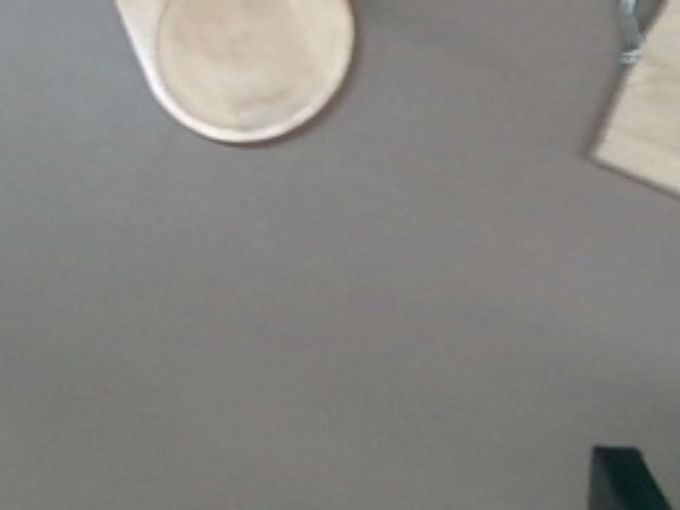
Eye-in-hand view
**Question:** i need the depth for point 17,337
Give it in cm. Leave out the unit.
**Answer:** 66.0

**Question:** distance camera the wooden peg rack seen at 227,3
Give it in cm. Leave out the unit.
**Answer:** 64.2

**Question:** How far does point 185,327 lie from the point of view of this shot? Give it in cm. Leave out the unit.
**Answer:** 64.3

